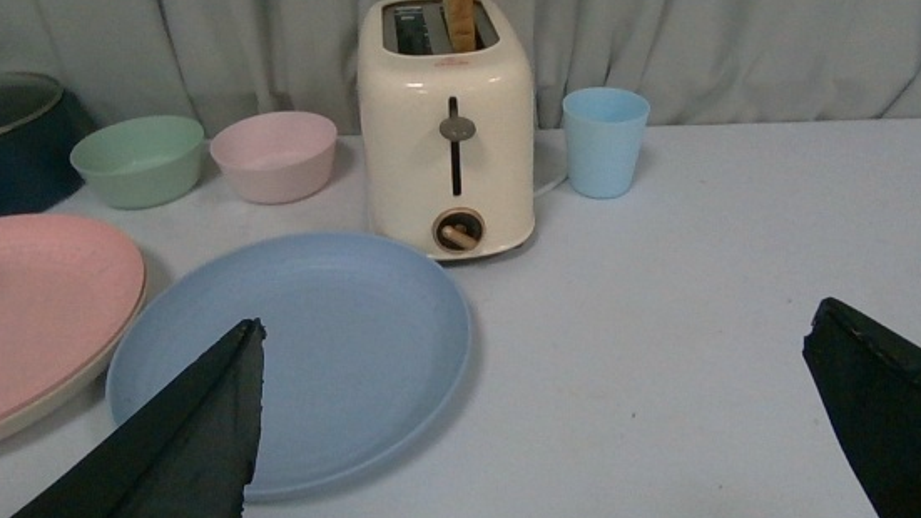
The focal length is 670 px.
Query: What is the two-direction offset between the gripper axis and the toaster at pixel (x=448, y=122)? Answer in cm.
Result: In the gripper frame, pointing the fingers straight at the toaster at pixel (x=448, y=122) calls for a shift of 1.4 cm left and 12.6 cm down.
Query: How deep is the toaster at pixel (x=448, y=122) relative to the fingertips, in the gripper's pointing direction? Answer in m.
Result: Approximately 0.331 m.
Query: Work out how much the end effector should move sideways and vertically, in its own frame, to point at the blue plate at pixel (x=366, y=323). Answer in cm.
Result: It's 7.2 cm left and 26.0 cm down in the gripper's frame.
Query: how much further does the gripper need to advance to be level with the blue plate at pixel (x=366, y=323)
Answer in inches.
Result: Approximately 11.1 in.
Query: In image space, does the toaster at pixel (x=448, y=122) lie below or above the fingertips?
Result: The toaster at pixel (x=448, y=122) appears above the fingertips in the picture.
